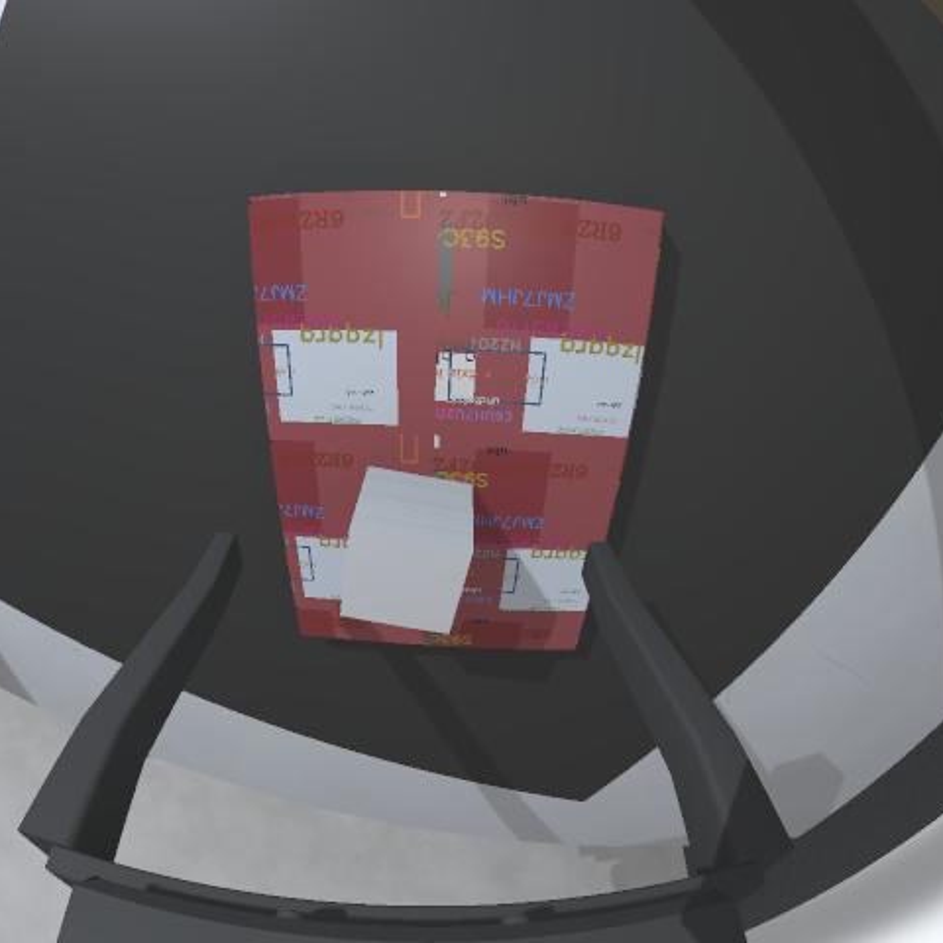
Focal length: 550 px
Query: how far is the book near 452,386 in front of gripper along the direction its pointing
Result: 2.8 cm
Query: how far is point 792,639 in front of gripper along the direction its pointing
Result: 2.6 cm
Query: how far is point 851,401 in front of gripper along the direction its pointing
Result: 2.8 cm
